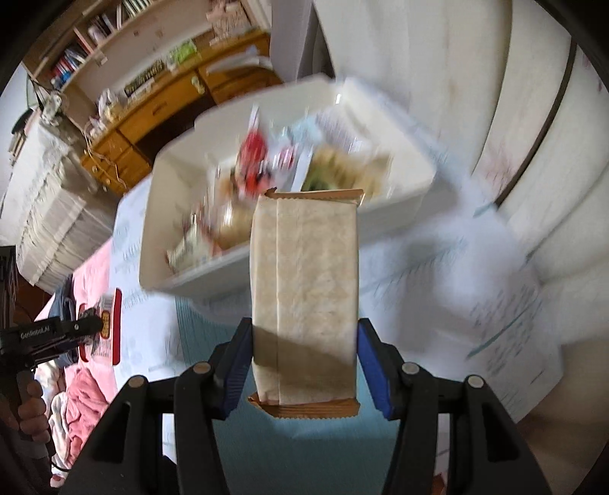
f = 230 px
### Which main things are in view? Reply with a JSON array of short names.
["black gripper", "pale packet", "white bin", "packaged items", "wooden desk", "shelf with books", "pink cloth", "pale curtain"]

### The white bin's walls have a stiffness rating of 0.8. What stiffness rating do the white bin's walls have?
A rating of 0.8

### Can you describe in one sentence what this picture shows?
A black gripper with blue-edged fingers holds a pale packet in front of a white bin of packaged items, with a wooden desk and shelves in the background of a room.

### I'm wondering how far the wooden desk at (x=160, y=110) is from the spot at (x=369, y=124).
~107.0 cm

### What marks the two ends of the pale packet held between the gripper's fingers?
Each end has a brown, crimped-looking strip across it.

